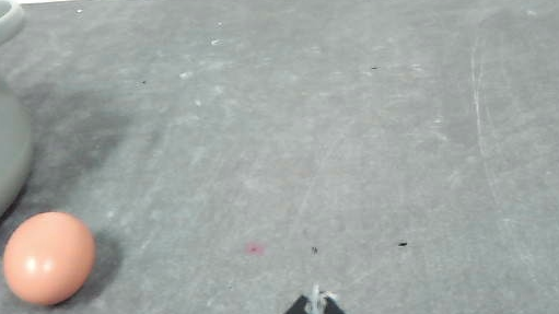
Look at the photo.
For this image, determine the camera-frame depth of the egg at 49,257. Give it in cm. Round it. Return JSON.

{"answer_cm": 25}

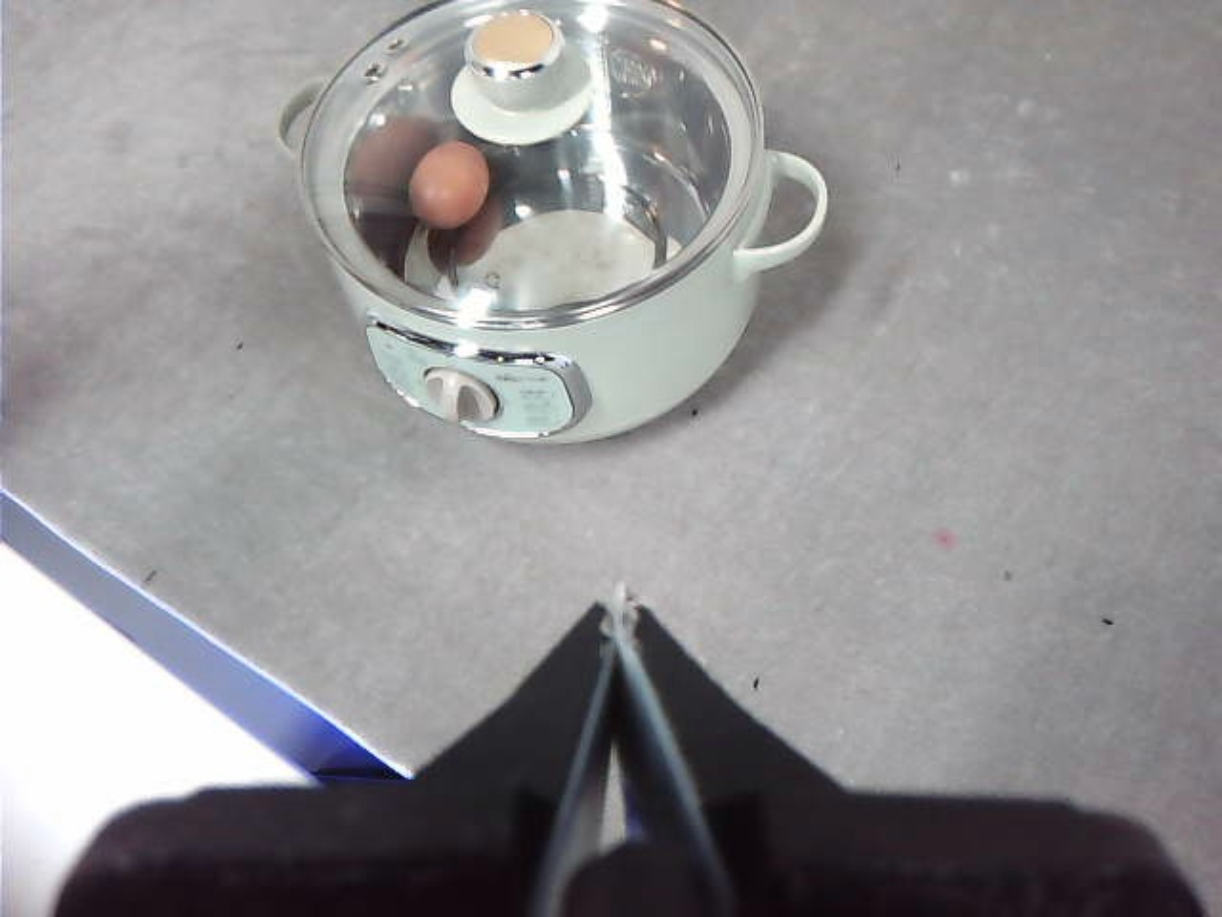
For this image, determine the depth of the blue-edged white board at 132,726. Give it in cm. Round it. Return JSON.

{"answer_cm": 46}

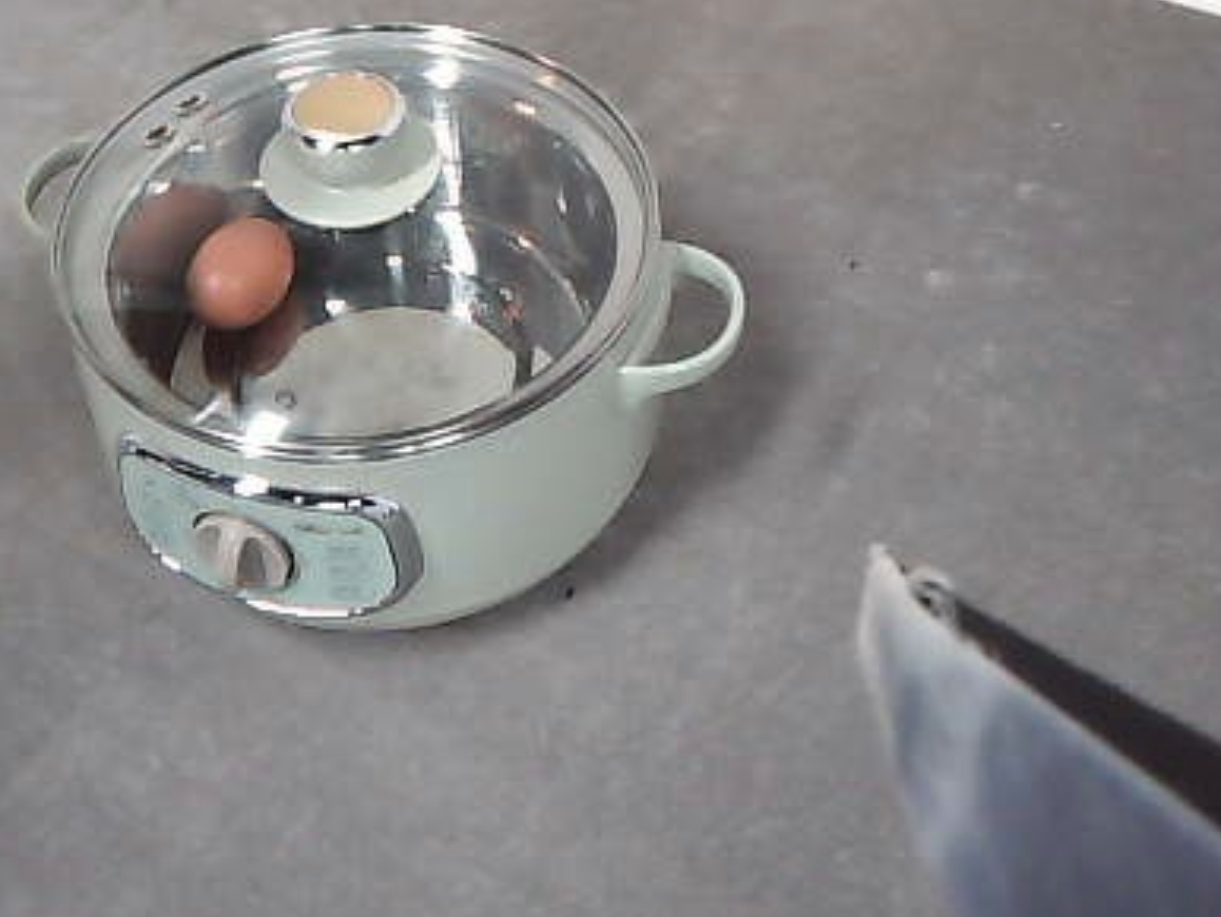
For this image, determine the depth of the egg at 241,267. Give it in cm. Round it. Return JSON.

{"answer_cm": 62}

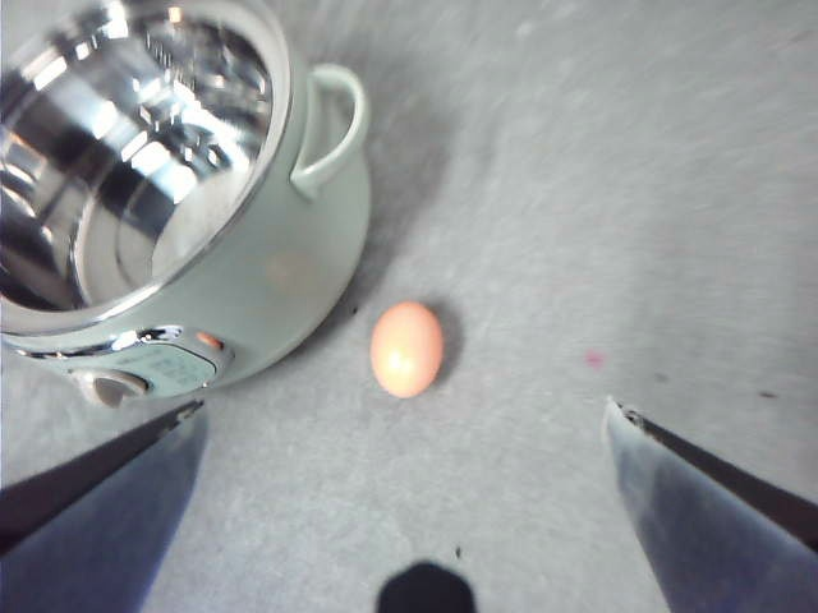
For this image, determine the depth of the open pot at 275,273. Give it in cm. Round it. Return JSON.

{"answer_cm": 31}

